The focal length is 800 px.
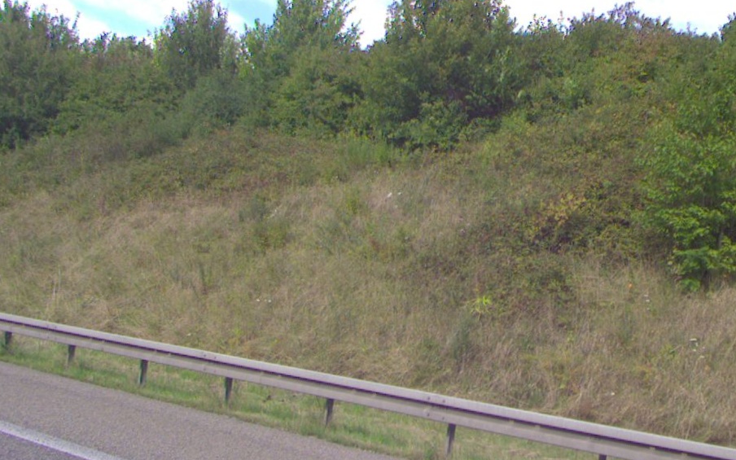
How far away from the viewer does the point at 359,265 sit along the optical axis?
19659 millimetres

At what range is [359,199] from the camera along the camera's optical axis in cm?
2329

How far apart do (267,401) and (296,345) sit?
182 cm

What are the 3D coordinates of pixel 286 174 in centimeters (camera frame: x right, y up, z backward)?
(-258, 168, -2738)

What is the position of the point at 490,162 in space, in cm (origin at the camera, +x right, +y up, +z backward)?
(368, 195, -2409)

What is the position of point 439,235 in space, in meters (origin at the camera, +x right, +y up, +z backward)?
(1.80, -0.13, -20.09)

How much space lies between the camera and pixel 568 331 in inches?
571

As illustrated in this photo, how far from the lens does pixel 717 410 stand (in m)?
11.2

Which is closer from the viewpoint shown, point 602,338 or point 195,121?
point 602,338

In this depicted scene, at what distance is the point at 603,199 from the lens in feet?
61.0

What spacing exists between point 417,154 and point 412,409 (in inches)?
700

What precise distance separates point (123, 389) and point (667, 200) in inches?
397

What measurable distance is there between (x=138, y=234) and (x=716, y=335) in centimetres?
1864

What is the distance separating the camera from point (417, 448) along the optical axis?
9.66m

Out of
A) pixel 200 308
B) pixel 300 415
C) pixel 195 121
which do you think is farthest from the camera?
pixel 195 121

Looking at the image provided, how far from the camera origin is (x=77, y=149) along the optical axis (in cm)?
3687

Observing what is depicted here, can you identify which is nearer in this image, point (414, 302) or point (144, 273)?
point (414, 302)

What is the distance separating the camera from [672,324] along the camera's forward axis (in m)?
13.9

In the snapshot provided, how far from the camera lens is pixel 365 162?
2778cm

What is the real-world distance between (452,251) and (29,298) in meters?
11.3

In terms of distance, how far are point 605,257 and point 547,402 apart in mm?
5105

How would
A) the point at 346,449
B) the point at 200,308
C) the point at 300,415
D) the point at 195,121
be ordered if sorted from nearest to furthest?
the point at 346,449 < the point at 300,415 < the point at 200,308 < the point at 195,121

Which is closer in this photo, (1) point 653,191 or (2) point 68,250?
(1) point 653,191
